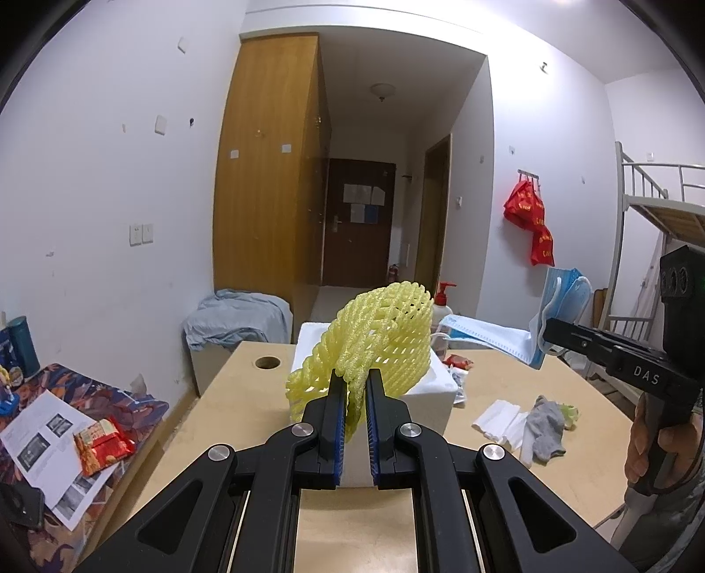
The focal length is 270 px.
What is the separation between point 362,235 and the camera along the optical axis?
416.0cm

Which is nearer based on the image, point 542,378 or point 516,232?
point 542,378

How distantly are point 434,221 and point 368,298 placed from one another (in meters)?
3.076

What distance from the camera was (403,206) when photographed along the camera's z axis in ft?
13.104

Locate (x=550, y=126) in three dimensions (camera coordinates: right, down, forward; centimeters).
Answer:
(152.9, -140.9, 133.9)

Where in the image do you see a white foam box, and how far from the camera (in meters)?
[434,392], 0.253 meters

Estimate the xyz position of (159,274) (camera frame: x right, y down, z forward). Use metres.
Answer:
(-0.953, -0.161, 1.077)

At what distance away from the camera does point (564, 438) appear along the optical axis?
0.350 m

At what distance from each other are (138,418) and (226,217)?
157.6cm

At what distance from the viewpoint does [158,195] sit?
95.5cm

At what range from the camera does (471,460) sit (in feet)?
0.226

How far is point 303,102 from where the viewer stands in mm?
1391

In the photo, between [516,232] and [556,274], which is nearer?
[556,274]

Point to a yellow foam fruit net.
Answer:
(379, 335)

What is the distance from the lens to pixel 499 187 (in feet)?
4.961

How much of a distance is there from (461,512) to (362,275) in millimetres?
4348

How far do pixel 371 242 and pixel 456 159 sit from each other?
7.396 feet

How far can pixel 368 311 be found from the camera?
0.420 ft

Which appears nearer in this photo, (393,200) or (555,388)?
(555,388)

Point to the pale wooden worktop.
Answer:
(580,470)
